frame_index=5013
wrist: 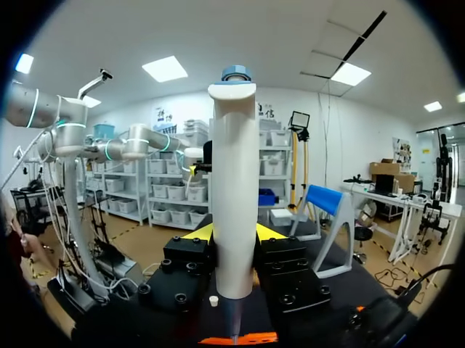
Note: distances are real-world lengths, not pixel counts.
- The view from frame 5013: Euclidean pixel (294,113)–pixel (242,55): 1.10 m
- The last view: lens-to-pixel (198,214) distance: 2.28 m
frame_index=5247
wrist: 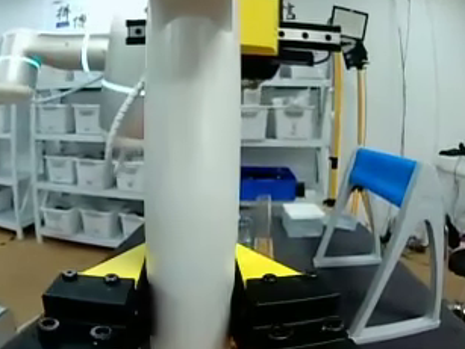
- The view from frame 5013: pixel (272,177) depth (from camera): 2.13 m
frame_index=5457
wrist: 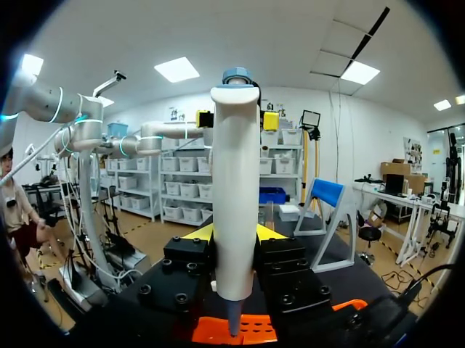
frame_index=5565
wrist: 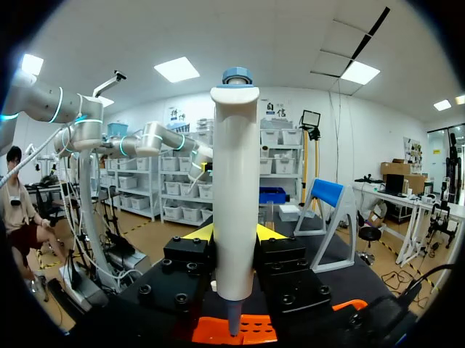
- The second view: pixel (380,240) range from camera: 2.71 m
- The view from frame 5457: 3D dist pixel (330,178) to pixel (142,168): 3.53 m
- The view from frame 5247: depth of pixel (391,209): 2.74 m
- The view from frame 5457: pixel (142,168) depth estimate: 2.50 m
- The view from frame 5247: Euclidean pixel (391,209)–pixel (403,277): 2.43 m
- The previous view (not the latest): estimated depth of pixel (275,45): 1.46 m
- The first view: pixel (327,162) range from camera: 2.56 m
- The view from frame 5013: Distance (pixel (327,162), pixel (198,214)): 2.48 m
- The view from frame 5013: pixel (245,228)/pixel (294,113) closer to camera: pixel (245,228)
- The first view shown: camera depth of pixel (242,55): 1.72 m
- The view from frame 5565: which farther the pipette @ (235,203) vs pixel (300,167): pixel (300,167)
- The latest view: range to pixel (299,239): 0.58 m
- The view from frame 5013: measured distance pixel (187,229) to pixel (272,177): 1.64 m
